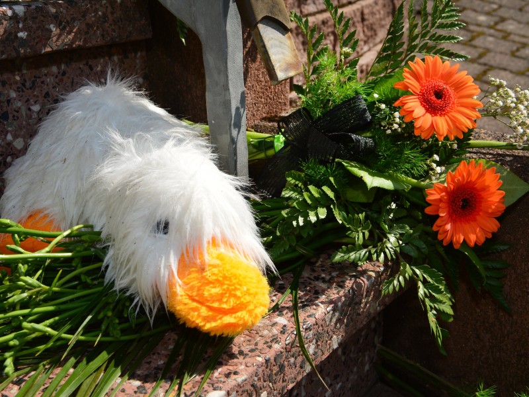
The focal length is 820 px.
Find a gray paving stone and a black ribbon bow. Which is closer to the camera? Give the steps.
Gray paving stone: pixel (494, 44), depth ≈ 221.8 cm
Black ribbon bow: pixel (317, 141), depth ≈ 102.8 cm
Depths: 102.8 < 221.8
Closer to the camera: black ribbon bow
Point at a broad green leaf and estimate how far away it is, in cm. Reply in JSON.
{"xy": [374, 176], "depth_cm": 99.2}
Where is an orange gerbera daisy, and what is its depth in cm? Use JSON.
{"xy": [438, 98], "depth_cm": 100.5}
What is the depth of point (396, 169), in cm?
102.8
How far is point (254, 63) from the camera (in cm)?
129.6
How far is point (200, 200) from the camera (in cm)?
84.9
